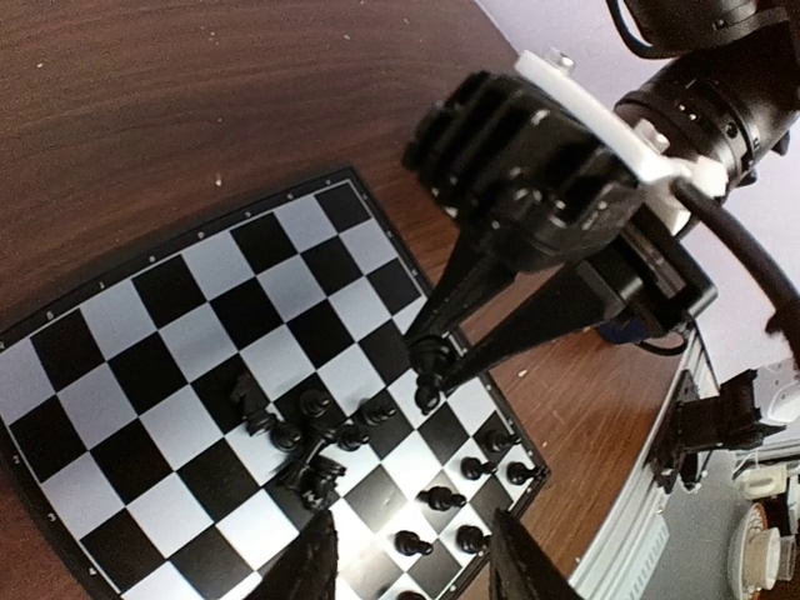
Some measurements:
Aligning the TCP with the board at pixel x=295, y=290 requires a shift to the left.
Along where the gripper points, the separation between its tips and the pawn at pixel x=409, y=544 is 8 cm.
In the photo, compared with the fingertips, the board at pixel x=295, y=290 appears higher.
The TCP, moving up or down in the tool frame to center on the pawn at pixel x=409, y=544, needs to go 13 cm down.
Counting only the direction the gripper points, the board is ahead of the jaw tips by 16 cm.
